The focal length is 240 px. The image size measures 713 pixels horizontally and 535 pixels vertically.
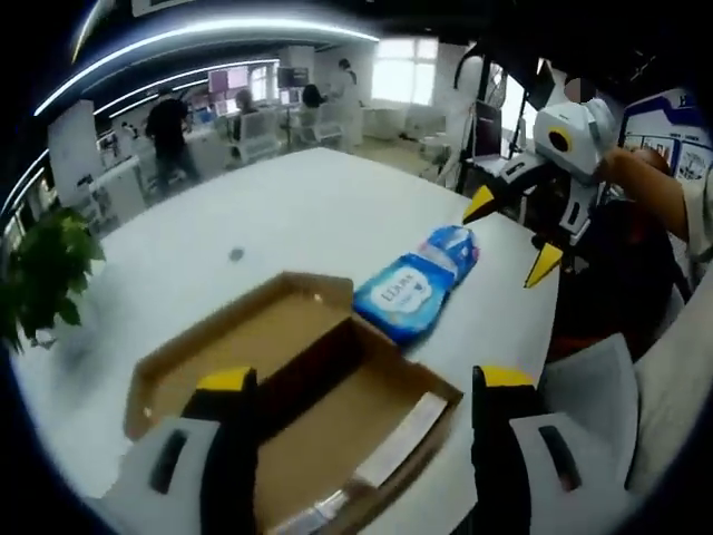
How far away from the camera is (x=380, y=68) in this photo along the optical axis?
3867 mm

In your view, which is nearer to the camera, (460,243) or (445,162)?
(460,243)

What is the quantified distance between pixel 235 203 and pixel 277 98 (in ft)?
10.478

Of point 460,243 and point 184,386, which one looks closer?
point 184,386

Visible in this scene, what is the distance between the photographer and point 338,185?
73.2 cm

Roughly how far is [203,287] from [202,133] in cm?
271.6

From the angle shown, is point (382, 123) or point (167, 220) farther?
point (382, 123)

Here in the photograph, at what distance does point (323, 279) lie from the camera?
0.975ft

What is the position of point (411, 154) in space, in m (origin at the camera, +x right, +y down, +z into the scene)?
(0.809, -1.923, 3.710)

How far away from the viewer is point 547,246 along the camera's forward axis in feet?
0.564

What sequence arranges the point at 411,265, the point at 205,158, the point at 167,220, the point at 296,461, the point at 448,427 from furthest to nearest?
the point at 205,158 → the point at 167,220 → the point at 411,265 → the point at 448,427 → the point at 296,461

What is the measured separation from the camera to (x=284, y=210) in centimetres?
59.5

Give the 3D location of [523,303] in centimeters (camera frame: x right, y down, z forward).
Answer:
(32.3, 7.8, 39.8)

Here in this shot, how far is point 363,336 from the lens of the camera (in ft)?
0.856

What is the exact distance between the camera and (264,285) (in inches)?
13.37

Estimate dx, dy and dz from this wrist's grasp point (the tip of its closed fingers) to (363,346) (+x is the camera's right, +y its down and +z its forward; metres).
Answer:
(0.001, 0.047, 0.150)

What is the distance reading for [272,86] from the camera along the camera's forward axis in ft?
8.311

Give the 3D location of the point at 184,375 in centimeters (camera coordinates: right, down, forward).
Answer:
(-24.4, 14.8, 22.2)

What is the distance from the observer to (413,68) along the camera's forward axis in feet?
11.562

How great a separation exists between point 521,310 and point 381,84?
548.5cm

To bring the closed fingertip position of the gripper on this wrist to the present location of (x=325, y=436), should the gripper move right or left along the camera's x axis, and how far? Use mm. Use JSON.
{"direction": "left", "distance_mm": 44}

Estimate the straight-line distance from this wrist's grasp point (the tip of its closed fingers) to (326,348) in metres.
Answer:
0.138

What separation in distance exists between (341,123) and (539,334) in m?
3.464

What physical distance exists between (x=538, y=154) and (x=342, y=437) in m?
0.388

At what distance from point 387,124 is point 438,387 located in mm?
4950

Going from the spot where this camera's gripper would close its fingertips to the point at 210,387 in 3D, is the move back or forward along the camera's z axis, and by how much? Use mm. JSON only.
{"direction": "back", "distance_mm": 53}

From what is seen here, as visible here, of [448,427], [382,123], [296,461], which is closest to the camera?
[296,461]
